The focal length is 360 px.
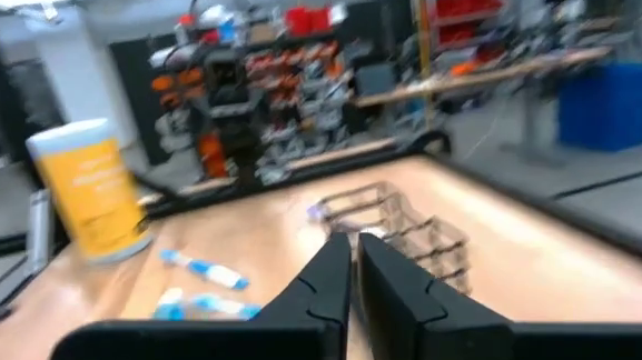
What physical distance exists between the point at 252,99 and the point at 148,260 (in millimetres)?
285

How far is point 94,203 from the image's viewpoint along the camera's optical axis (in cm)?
52.7

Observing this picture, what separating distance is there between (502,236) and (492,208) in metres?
0.076

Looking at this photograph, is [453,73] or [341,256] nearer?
[341,256]

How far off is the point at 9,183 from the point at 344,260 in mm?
5372

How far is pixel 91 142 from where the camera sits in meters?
0.518

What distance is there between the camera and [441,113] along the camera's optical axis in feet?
15.121

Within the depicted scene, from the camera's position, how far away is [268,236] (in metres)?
0.537

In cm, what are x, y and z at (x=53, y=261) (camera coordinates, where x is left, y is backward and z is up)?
(44.5, -58.5, -13.6)

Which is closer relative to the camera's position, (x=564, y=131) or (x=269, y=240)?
(x=269, y=240)

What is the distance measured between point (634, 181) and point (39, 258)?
9.728ft

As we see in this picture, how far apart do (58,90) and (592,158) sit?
5.800 metres

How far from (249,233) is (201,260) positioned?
8.4cm

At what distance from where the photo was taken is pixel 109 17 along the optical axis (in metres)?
4.473

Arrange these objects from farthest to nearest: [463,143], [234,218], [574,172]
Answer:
[463,143], [574,172], [234,218]

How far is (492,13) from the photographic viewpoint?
14.628 ft

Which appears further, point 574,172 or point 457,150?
point 457,150

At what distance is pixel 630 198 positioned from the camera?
6.848ft

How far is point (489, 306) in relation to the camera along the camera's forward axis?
0.321 metres

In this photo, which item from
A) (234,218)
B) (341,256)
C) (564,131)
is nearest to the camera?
(341,256)

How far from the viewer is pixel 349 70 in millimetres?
2363

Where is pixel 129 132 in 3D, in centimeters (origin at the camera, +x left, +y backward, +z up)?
(250.0, -464.5, 61.6)

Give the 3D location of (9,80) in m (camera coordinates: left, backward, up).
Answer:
(0.520, -0.589, 0.166)
